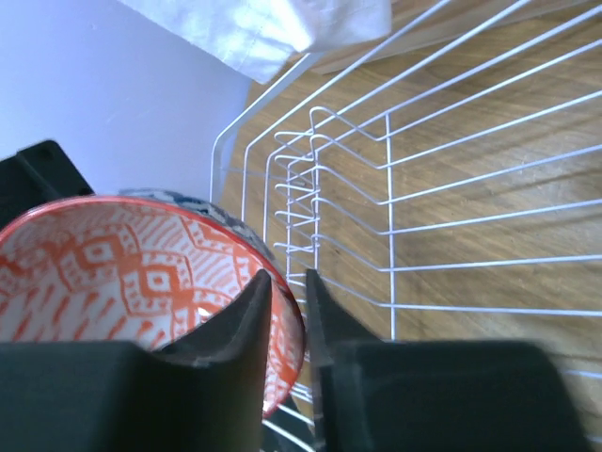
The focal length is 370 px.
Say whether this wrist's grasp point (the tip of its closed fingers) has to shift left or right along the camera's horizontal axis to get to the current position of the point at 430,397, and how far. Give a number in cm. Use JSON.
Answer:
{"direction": "right", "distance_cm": 1.7}

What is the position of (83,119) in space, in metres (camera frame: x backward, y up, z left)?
(-0.615, 0.183, 0.371)

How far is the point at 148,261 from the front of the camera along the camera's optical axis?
0.166m

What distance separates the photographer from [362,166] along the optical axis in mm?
390

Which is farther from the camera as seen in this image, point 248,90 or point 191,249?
point 248,90

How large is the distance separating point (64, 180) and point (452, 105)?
0.283 metres

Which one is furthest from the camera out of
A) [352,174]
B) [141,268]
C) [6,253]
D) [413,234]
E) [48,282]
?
[352,174]

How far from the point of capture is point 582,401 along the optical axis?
0.208 meters

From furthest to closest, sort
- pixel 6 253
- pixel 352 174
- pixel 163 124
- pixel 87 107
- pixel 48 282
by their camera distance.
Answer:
pixel 163 124 → pixel 87 107 → pixel 352 174 → pixel 48 282 → pixel 6 253

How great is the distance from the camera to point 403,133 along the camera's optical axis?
34.5 centimetres

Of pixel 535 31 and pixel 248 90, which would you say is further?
pixel 248 90

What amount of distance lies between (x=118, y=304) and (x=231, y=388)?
0.416 ft

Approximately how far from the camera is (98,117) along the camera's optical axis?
624mm

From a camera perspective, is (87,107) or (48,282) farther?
(87,107)

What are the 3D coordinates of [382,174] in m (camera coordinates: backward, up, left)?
(-0.364, 0.052, -0.078)

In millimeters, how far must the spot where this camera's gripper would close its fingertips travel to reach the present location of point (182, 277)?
56

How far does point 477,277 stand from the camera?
27.0cm

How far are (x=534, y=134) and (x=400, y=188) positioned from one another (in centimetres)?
12.0

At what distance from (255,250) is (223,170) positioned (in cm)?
60.3

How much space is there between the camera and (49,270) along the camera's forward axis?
0.472 feet

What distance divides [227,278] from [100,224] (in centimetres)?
5.7

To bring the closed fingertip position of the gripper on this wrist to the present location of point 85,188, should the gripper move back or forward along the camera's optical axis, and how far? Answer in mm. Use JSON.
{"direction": "forward", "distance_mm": 66}

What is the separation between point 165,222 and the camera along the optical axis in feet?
0.512

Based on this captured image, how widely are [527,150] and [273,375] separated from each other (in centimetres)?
22.3

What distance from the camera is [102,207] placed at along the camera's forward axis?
0.135 metres

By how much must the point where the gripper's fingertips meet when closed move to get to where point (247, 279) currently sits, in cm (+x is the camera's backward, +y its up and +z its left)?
(-1.8, -0.3, 1.9)

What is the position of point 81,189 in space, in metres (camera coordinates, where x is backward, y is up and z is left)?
(-0.213, 0.022, 0.129)
